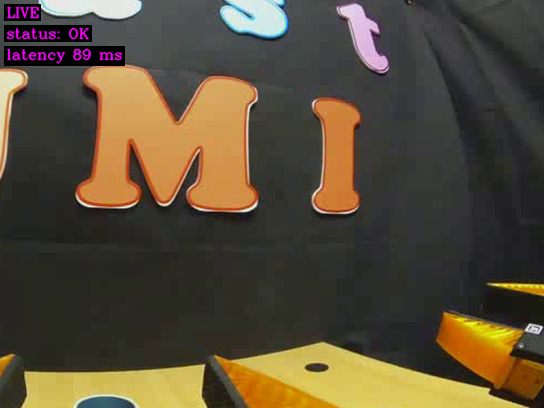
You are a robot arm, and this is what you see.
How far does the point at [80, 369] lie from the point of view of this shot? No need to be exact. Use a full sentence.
The distance from the camera to the point at [80, 369] comes out to 0.57 metres.

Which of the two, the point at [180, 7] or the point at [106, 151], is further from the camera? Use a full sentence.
Between the point at [180, 7] and the point at [106, 151], the greater distance from the camera belongs to the point at [180, 7].

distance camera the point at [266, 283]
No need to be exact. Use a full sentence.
The picture puts the point at [266, 283] at a depth of 0.74 metres.

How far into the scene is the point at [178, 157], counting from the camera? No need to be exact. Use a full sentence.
The camera sees the point at [178, 157] at a depth of 0.67 metres.

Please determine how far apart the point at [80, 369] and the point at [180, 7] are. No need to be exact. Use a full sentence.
Taking depth into account, the point at [80, 369] and the point at [180, 7] are 0.97 metres apart.

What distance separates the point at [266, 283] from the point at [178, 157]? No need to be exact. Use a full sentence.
The segment joining the point at [266, 283] and the point at [178, 157] has a length of 0.35 metres.

